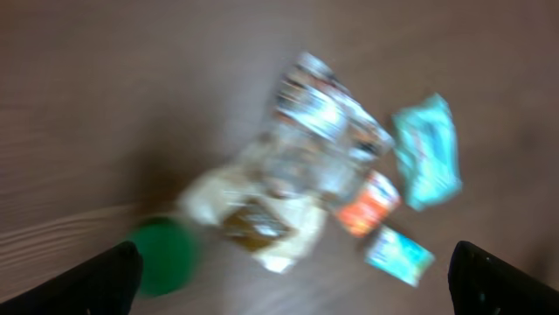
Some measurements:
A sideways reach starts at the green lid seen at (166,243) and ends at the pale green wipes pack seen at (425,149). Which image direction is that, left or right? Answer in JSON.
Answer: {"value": "right"}
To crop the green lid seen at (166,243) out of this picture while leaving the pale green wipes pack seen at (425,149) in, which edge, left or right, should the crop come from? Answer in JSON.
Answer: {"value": "left"}
